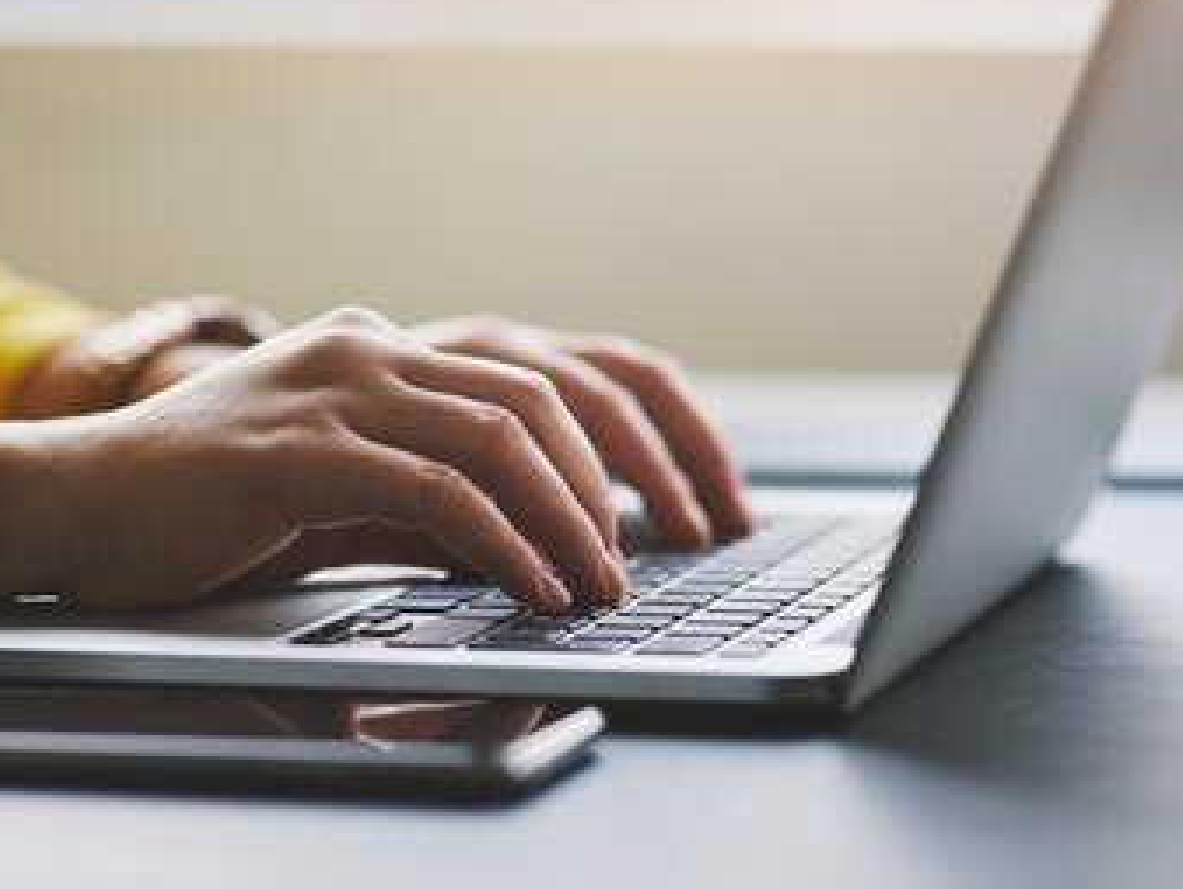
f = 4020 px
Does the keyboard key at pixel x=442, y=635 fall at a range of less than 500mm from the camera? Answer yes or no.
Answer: no
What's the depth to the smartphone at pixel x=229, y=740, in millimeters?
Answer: Maybe 717mm.
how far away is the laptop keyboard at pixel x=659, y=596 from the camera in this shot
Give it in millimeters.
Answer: Estimated at 858mm.
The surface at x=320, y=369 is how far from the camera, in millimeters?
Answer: 840mm from the camera.
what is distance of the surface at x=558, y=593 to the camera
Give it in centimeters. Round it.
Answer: Roughly 83cm from the viewpoint.
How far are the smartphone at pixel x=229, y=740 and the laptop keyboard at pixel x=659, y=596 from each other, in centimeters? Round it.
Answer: The distance is about 16cm.
